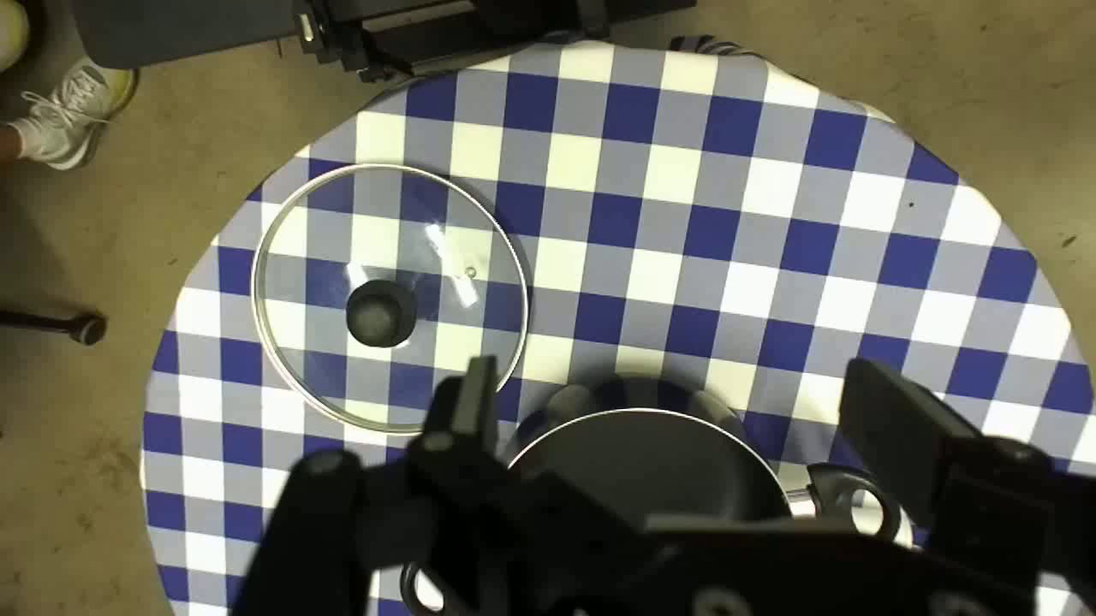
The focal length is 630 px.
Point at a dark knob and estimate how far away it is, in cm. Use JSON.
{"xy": [382, 309], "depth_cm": 50.5}
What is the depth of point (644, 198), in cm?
51.7
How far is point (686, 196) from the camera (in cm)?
51.5
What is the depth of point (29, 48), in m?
1.26
